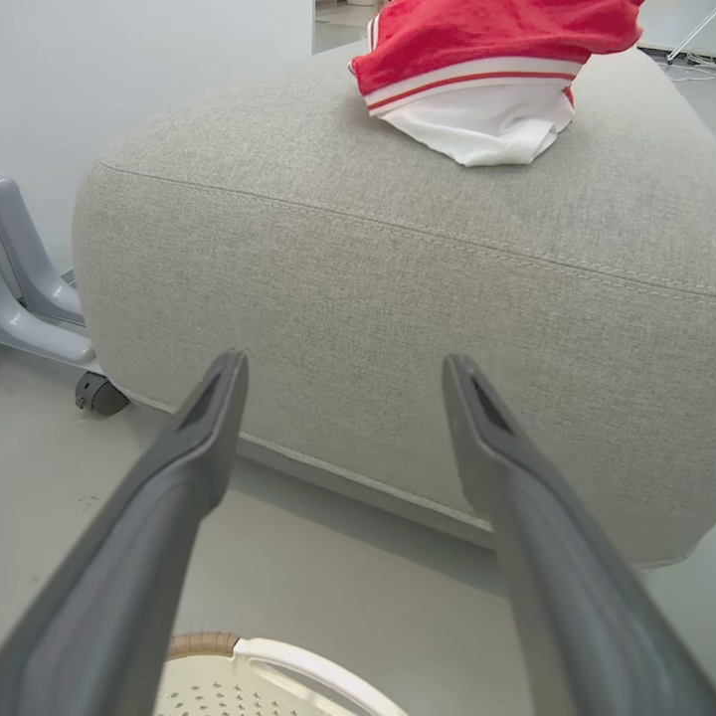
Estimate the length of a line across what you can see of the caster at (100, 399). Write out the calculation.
Actual size ~ 5.4 cm
Opposite edges: (79, 380), (114, 413)
Apparent size = sqrt((114 - 79)**2 + (413 - 380)**2) = 48 px
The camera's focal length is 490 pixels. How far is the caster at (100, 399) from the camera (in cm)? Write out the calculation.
Depth = focal length * actual size / apparent size = 490 * 5.4 / 48 = 55.1 cm
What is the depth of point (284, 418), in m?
0.383
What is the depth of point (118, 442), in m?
0.548
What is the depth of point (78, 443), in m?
0.542
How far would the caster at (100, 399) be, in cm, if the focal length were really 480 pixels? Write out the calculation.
Depth = focal length * actual size / apparent size = 480 * 5.4 / 48 = 54.0 cm
